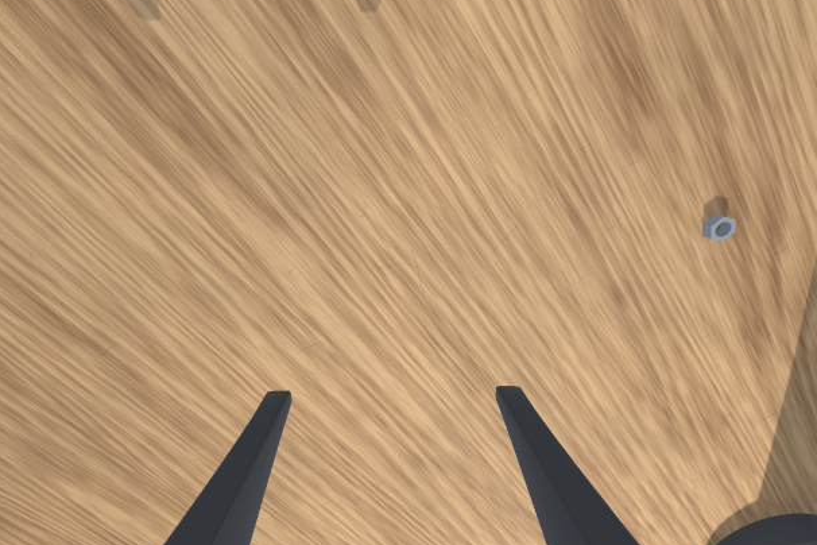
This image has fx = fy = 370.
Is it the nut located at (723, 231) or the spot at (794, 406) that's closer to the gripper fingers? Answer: Out of the nut located at (723, 231) and the spot at (794, 406), the TCP is closer to the nut located at (723, 231).
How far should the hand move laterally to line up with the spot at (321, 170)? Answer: The lateral move that lines the hand up with the spot at (321, 170) is 2.9 cm left.
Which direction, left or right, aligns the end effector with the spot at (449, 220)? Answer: Relative to my fingers, the spot at (449, 220) is on my right.
